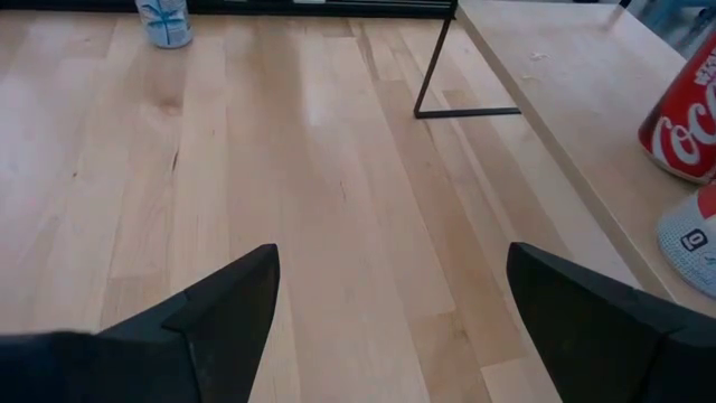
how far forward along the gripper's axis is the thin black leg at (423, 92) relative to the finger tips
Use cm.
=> 35.5 cm.
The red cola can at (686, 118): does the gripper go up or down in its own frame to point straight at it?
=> The gripper should go up.
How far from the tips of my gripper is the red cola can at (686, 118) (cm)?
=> 22.1 cm from the fingertips.
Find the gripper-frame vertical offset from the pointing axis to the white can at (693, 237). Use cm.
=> The gripper should go 2.3 cm down.
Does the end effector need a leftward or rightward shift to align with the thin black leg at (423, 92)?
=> My answer: right.
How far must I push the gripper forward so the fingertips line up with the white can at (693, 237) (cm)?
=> 6.2 cm along the approach axis.
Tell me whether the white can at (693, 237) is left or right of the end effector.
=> right
